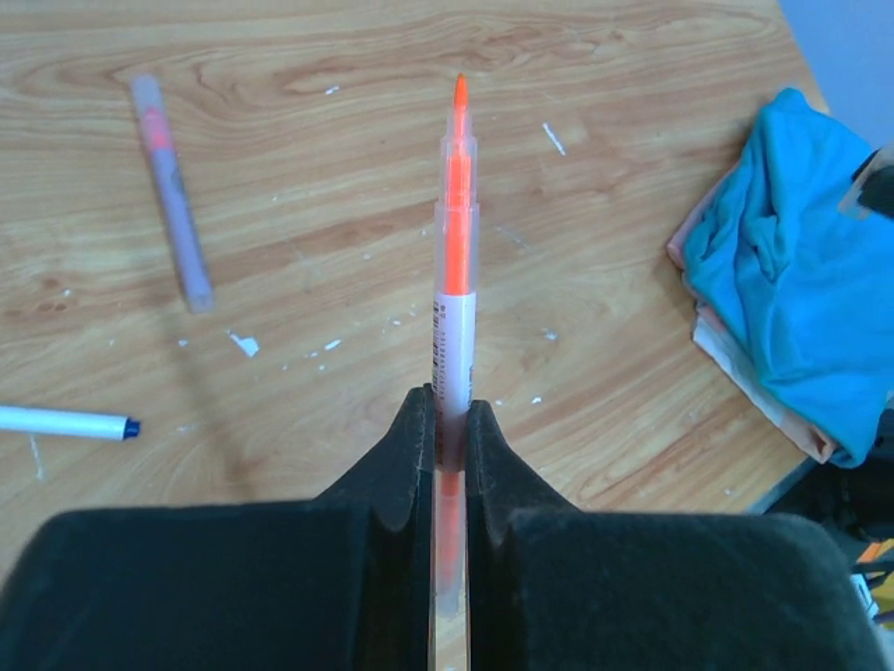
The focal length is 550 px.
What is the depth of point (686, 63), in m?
0.473
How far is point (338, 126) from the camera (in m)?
0.313
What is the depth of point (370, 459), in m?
0.098
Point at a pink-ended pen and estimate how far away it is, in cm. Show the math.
Location: (144, 84)
Edges: (141, 76), (203, 311)
Size in the image = √((203 − 141)² + (311 − 76)²) = 243 px
Actual size ≈ 12.2 cm
Distance from the camera = focal length × actual size ÷ size in the image = 550 × 12.2 ÷ 243 = 27.6 cm
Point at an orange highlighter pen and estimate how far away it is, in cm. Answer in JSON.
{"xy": [457, 208], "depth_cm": 11.6}
